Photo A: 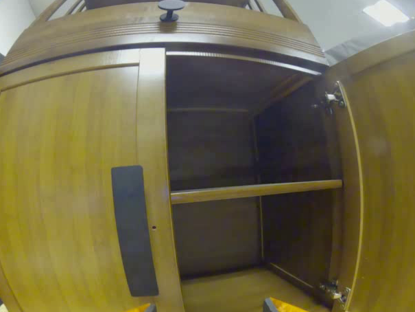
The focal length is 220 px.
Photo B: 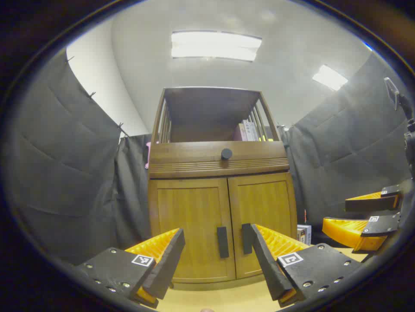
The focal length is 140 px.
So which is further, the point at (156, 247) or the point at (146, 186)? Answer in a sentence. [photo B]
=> Out of the point at (156, 247) and the point at (146, 186), the one further from the camera is the point at (146, 186).
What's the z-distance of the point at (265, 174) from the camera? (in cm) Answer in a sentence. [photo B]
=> The point at (265, 174) sits 50.8 centimeters from the camera.
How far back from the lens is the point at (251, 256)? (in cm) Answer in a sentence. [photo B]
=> Relative to the camera, the point at (251, 256) sits at a depth of 37.2 centimeters.
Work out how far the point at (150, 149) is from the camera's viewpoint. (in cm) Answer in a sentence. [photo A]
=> The distance from the camera to the point at (150, 149) is 6.3 centimeters.
